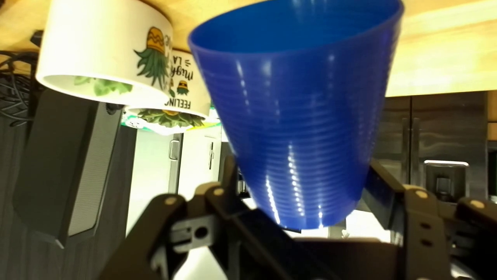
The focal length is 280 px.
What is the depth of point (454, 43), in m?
0.204
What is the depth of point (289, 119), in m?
0.096
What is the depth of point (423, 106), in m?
2.473
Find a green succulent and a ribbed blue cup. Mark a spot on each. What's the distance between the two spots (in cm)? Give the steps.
Green succulent: at (171, 119), depth: about 26.2 cm
Ribbed blue cup: at (294, 55), depth: about 7.9 cm
Gap across the image: about 8.3 cm
Depth gap = 26.2 - 7.9 = 18.3 cm
Distance = sqrt(gap across the image^2 + depth gap^2) = sqrt(8.3^2 + 18.3^2) = 20.1 cm
